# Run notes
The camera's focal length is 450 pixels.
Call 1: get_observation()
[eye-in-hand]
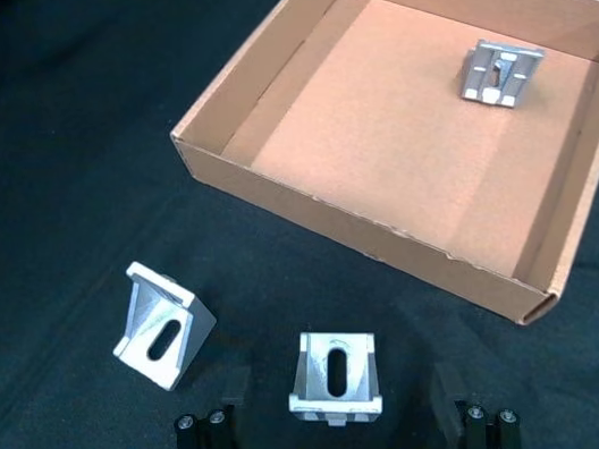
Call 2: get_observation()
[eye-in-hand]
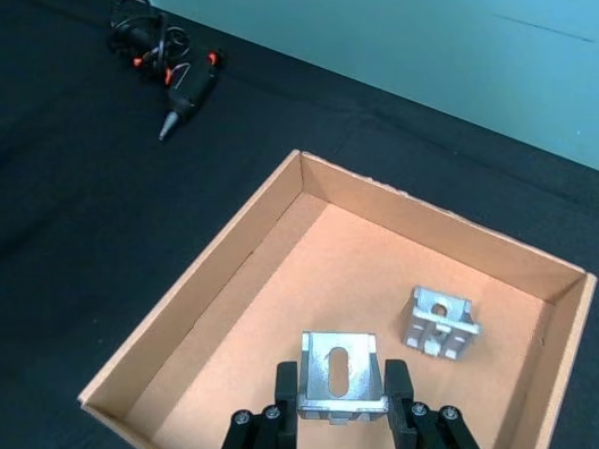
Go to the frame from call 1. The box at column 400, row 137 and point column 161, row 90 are 164 mm apart.
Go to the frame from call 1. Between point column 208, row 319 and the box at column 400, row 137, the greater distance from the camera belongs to the box at column 400, row 137.
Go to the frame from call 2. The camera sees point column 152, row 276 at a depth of 305 mm.
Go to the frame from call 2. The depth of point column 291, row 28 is 788 mm.
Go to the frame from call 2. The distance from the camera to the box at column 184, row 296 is 260 mm.
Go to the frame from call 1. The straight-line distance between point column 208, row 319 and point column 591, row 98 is 266 mm.
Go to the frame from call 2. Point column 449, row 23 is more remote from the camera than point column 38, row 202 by 262 mm.
